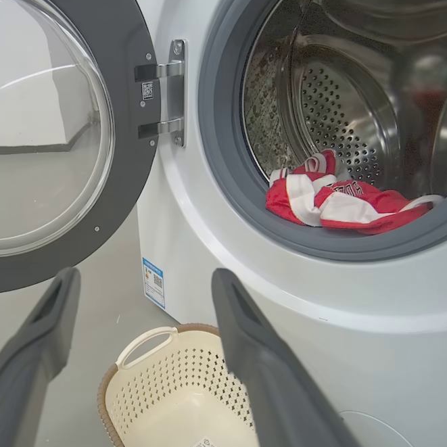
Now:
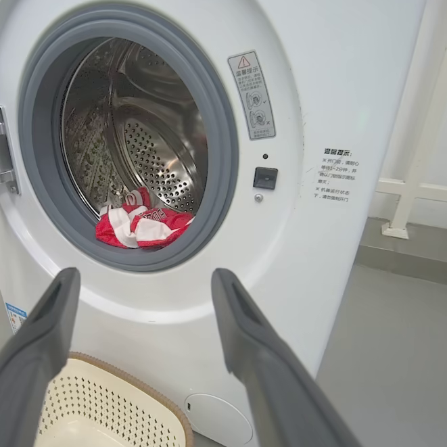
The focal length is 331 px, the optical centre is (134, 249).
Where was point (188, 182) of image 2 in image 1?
[377, 149]
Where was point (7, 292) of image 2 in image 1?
[147, 248]
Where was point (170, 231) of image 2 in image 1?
[378, 215]
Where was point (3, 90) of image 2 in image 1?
[191, 22]
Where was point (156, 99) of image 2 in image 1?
[359, 38]
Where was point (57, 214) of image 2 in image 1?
[225, 174]
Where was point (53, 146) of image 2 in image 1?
[233, 92]
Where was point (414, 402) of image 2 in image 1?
out of view
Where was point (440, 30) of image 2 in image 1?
out of view
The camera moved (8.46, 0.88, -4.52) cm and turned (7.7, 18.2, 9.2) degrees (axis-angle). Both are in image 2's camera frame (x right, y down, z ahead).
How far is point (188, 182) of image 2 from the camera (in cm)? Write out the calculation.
In image 1: (377, 149)
Lens distortion: too large to triangulate
Depth by eye ≈ 76.7 cm
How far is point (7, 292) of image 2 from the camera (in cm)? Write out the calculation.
In image 1: (147, 248)
Lens distortion: small
Corrected for the turn = (147, 248) rotated by (-7.7, -18.2, -9.2) degrees = (43, 300)
Parallax in x = 43 − 7 = 36 px
Pixels from centre = 43 − 134 = -91 px
Depth = (focal length × move right − pixels from centre × move ahead) ÷ parallax = (331 × 8.46 − (-91) × (-4.52)) ÷ 36 = (2800.26 − 411.32) ÷ 36 = 2388.94 ÷ 36 = 66.4 cm
